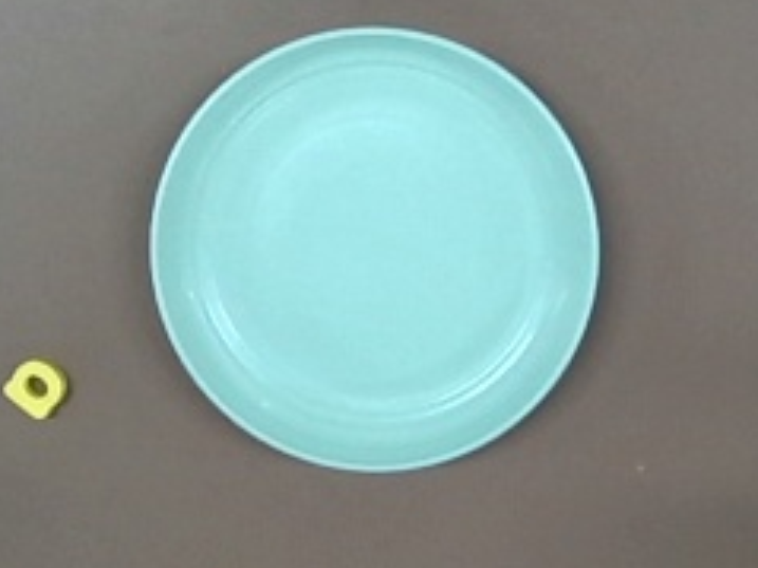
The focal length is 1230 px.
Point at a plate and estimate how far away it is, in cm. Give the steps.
Location: (375, 217)
Edges: (153, 250), (597, 250)
Apparent span = 597 - 153 = 444 px
Physical span: about 19.7 cm
Distance = focal length * physical span / apparent span = 1230 * 19.7 / 444 = 54.6 cm
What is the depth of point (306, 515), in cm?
59.4
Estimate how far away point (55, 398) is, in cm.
58.3
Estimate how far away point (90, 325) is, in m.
0.580
